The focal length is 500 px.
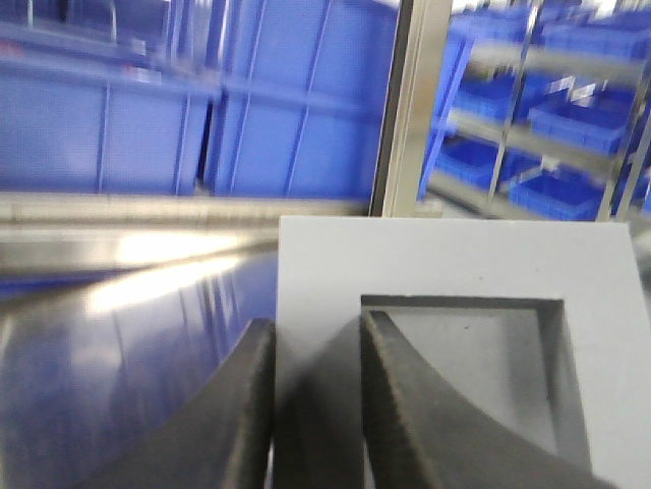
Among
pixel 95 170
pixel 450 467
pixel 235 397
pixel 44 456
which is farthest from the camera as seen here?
pixel 95 170

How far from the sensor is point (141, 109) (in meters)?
0.635

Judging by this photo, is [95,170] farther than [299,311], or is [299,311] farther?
[95,170]

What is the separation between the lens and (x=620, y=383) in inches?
4.57

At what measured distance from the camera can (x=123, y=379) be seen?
1.430 feet

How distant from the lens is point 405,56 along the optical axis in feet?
2.330

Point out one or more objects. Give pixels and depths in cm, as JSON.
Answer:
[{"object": "polished steel table", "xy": [123, 347], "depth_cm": 47.6}]

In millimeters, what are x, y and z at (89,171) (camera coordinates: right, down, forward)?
(-281, -65, 633)

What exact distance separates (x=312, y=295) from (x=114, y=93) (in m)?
0.577

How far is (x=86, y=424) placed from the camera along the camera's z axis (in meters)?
0.386

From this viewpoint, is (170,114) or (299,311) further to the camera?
(170,114)

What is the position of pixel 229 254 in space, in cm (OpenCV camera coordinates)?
(-11.5, 4.1, 68.5)

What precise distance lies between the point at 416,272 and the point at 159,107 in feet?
1.943

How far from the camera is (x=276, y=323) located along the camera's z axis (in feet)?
0.375

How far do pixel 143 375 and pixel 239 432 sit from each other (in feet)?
1.353

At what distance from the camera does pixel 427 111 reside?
2.505 ft

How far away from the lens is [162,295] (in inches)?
22.26

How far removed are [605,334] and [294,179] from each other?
0.694m
